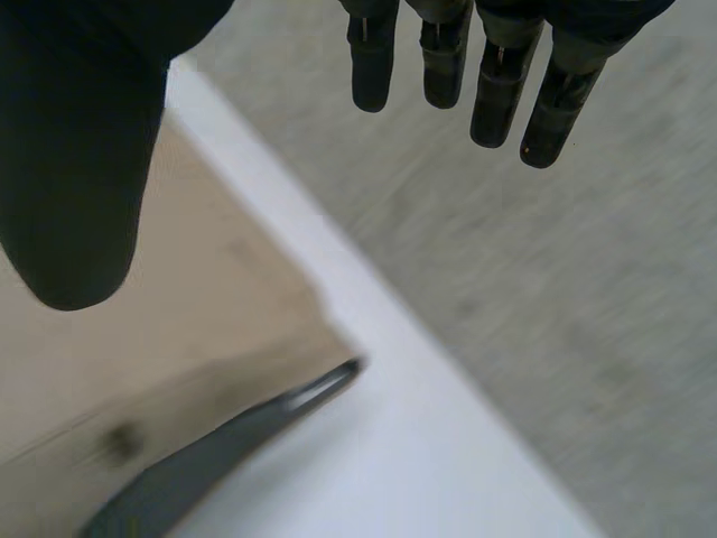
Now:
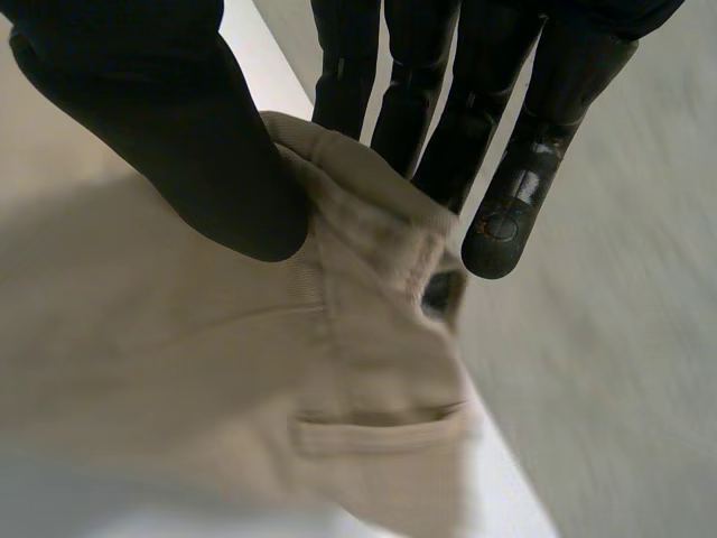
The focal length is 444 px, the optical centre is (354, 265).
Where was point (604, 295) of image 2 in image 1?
[631, 332]
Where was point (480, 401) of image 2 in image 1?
[532, 461]
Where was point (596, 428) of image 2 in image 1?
[659, 470]
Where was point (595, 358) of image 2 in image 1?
[638, 396]
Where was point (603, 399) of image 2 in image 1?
[658, 438]
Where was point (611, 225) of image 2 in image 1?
[621, 264]
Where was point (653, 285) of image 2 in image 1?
[678, 315]
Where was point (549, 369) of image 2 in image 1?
[595, 415]
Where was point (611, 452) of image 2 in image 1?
[681, 493]
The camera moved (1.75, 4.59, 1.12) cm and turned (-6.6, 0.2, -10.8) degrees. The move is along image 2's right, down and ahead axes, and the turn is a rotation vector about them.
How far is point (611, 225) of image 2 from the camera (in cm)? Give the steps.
Same point in image 1: (621, 264)
Lens distortion: small
Corrected for the turn = (621, 264) rotated by (6.6, -0.2, 10.8) degrees = (619, 263)
Parallax in y = 263 - 225 = 38 px
Pixels from centre = 263 - 265 = -2 px
Depth = (focal length × move down - pixels from centre × move ahead) / parallax = (444 × 4.59 - (-2) × 1.12) / 38 = (2037.96 - (-2.24)) / 38 = 2040.2 / 38 = 53.7 cm
